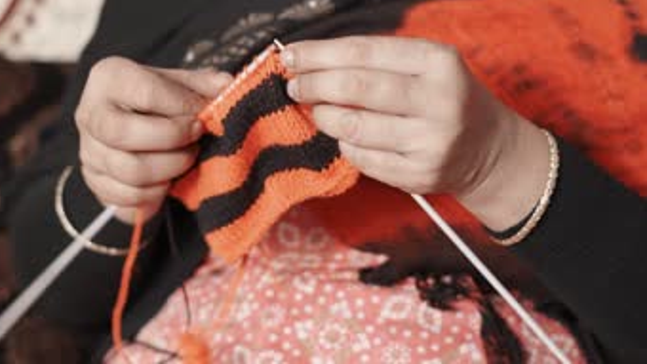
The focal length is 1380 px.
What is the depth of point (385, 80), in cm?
69.2
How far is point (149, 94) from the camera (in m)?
0.77
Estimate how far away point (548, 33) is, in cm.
80.3
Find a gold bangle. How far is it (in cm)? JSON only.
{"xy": [541, 201], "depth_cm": 74.0}
